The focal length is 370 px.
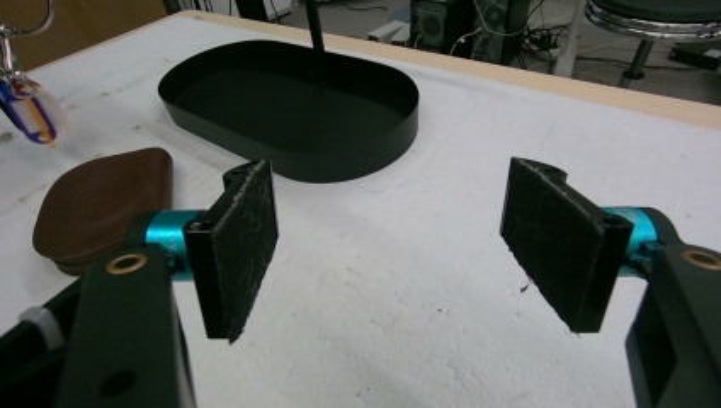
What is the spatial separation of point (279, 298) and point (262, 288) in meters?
0.014

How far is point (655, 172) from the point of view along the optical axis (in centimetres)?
26.6

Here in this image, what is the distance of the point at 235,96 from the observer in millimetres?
416

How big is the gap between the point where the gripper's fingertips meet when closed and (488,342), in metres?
0.119

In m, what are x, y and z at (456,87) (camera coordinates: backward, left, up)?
(-0.380, -0.099, 0.119)

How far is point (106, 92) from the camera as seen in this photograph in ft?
1.517

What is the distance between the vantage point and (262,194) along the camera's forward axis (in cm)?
10.4

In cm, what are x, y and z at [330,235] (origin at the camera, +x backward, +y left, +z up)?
(-25.6, 2.0, -2.2)

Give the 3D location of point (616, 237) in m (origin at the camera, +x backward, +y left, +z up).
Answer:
(-0.072, -0.050, -0.007)

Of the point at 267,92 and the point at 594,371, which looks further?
the point at 267,92

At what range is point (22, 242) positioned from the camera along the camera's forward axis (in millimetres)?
283

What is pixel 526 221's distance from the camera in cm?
10.0

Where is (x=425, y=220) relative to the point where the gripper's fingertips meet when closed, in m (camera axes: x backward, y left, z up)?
(-0.145, -0.037, -0.005)

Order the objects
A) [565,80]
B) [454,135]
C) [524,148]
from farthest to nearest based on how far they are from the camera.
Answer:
[565,80] → [454,135] → [524,148]

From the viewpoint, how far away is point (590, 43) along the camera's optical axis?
178.2cm

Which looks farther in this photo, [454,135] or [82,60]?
[82,60]

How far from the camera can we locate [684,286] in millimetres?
61

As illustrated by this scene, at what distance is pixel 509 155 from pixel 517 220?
0.207m

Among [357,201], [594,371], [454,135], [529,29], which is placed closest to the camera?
[594,371]

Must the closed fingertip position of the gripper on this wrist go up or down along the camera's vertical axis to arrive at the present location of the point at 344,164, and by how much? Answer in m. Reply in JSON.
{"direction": "up", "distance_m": 0.036}

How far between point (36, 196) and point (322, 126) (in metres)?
0.259

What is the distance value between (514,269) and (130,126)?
399 millimetres

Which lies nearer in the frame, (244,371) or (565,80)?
(244,371)

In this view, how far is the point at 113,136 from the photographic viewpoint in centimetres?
38.2

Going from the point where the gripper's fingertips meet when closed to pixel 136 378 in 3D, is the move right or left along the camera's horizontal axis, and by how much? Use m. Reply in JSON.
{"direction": "left", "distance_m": 0.038}

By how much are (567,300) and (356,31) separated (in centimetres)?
243.8

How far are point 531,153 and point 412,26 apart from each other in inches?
57.12
